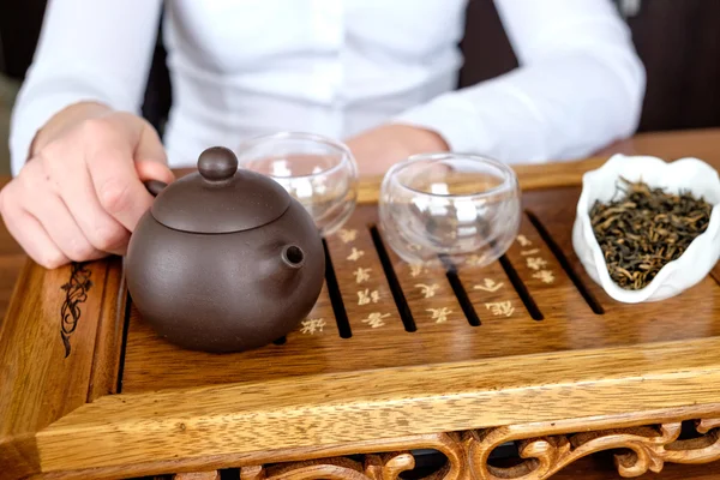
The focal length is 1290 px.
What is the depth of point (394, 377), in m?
0.607
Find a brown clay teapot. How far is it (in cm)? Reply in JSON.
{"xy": [223, 258], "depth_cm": 59.7}
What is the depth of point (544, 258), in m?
0.716
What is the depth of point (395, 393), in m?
0.598
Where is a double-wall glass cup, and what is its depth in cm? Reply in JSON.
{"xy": [450, 209], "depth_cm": 68.3}
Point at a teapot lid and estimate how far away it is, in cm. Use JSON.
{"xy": [220, 197], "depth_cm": 60.7}
